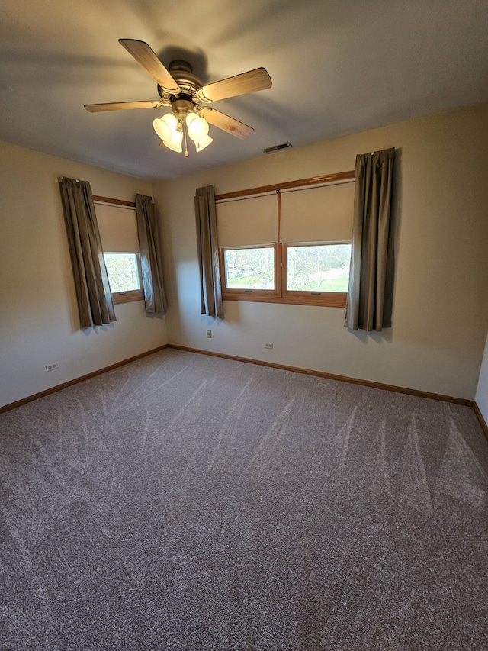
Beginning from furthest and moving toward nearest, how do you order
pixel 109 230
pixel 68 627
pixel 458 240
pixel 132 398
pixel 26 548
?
pixel 109 230 > pixel 132 398 > pixel 458 240 > pixel 26 548 > pixel 68 627

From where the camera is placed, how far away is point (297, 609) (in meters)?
1.14

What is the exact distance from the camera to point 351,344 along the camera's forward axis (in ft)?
10.1

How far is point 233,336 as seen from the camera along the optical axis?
3883mm

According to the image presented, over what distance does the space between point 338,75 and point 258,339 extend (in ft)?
8.86

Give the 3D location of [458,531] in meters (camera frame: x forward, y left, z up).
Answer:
(1.43, -1.16, -1.11)

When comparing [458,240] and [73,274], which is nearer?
[458,240]

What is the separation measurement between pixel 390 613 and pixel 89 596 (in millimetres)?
1314

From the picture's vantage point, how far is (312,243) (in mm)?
3070

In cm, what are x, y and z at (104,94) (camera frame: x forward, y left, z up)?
(190, 100, 165)

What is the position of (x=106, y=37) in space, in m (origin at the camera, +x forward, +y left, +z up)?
(1.43, 0.74, 1.54)

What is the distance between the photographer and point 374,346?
9.66 ft

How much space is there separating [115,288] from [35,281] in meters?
0.98

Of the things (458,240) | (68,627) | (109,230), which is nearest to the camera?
(68,627)

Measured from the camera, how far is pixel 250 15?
1327 mm

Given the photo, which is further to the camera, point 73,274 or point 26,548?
point 73,274

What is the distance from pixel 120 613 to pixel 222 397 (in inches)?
72.9

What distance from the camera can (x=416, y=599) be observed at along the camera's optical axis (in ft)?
3.80

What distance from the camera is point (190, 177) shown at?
371 centimetres

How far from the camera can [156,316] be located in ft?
14.3

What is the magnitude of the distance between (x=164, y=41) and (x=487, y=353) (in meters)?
3.30

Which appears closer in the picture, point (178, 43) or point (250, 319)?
point (178, 43)

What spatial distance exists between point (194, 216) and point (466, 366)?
12.1 ft
